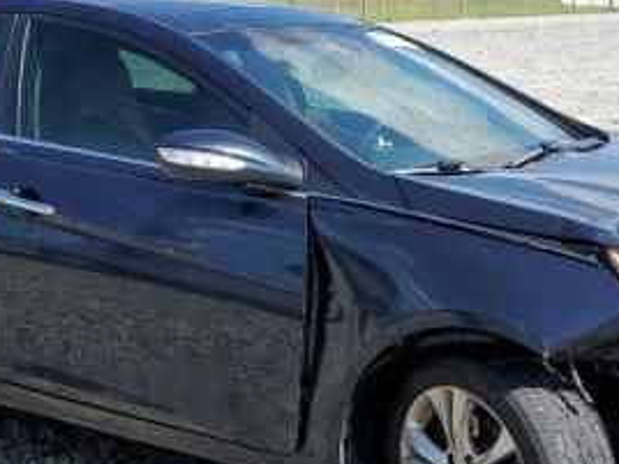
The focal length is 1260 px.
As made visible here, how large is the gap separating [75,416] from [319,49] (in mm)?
1525

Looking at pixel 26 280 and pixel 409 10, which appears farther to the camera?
pixel 409 10

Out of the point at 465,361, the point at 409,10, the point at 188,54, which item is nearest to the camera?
the point at 465,361

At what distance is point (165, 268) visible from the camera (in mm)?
3863

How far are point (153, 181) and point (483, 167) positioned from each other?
3.37 feet

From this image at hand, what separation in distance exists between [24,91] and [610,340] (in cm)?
228

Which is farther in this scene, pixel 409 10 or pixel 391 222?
pixel 409 10

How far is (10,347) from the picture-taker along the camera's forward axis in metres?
4.33

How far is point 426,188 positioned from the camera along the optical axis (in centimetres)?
354

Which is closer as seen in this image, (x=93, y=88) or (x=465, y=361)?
(x=465, y=361)

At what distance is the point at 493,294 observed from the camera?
327cm

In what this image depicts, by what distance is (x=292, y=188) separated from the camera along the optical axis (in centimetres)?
366

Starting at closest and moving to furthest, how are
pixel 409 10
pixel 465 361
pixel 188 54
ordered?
1. pixel 465 361
2. pixel 188 54
3. pixel 409 10

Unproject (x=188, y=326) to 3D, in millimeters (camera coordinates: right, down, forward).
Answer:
(-372, 291, 3845)

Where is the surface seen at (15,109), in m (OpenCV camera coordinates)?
(-1.02, -0.42, 4.38)

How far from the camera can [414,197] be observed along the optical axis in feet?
11.6

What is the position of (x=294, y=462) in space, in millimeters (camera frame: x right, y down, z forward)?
(-45, 690, 3722)

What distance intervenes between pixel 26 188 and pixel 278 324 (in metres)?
1.09

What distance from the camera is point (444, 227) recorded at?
343 centimetres

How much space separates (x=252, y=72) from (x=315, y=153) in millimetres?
463

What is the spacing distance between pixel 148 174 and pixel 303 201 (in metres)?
0.59

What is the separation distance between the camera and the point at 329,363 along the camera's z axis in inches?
141

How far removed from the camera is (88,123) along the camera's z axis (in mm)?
4222
